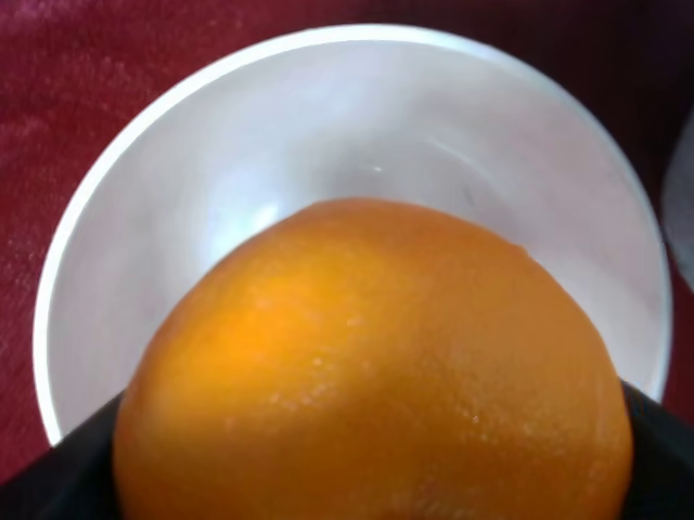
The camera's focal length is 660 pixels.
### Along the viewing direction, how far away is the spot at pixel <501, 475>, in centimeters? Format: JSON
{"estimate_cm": 7.6}

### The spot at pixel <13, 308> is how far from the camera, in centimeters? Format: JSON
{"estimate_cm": 20.9}

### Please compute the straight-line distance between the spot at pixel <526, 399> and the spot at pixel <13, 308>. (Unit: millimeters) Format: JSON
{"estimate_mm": 182}

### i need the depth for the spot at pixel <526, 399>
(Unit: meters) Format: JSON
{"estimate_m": 0.078}

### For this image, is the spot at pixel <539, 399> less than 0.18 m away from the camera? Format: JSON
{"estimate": true}

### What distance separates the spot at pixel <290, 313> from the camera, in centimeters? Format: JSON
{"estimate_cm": 7.9}

